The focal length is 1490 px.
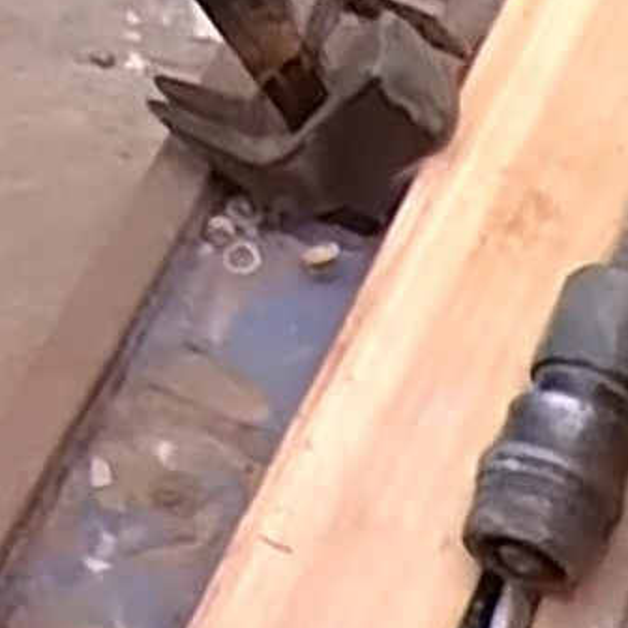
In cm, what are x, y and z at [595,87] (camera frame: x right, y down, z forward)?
(10.6, -8.6, 55.6)

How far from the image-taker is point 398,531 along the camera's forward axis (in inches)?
19.00

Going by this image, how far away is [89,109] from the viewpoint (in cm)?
93.4

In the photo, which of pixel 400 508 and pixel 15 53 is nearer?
pixel 400 508

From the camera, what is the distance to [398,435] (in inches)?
19.67

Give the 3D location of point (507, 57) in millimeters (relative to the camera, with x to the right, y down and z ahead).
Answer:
(75, -100, 572)

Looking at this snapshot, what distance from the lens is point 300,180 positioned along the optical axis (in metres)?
0.564

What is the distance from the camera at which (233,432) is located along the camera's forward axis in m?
0.551

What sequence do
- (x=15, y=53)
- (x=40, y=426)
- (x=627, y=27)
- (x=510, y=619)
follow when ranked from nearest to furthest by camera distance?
1. (x=510, y=619)
2. (x=40, y=426)
3. (x=627, y=27)
4. (x=15, y=53)

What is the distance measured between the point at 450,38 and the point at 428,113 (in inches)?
4.11

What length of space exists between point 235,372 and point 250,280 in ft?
0.129

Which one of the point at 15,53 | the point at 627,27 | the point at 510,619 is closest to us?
the point at 510,619

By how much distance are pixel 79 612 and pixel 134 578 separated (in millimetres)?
22

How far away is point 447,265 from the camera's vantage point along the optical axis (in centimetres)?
52.4

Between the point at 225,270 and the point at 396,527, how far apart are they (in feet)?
0.483

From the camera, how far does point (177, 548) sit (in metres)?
0.530

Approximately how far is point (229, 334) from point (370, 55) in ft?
0.393

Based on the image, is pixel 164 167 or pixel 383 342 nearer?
pixel 383 342

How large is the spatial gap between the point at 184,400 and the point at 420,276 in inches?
4.13

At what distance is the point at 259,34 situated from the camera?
52.0 centimetres

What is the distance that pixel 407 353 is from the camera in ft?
1.680

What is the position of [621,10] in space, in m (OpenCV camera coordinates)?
(0.121, -0.119, 0.577)

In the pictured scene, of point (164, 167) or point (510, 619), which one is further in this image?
point (164, 167)
